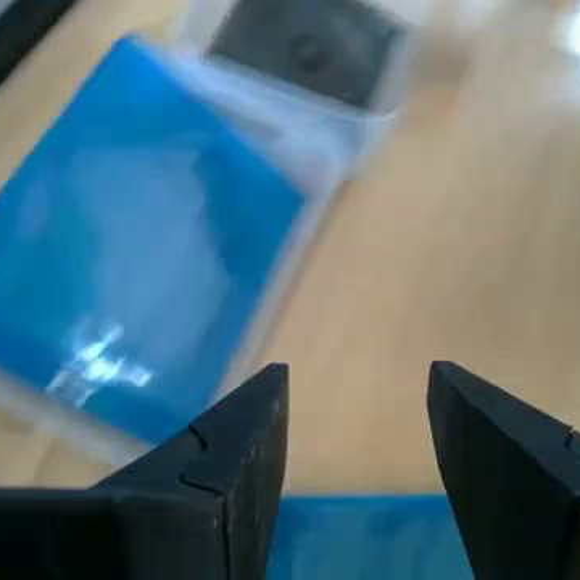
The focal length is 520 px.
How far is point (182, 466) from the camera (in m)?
0.064
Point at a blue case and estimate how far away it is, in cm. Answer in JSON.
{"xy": [95, 289], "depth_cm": 24.1}
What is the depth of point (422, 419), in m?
0.323
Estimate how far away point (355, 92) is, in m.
0.404
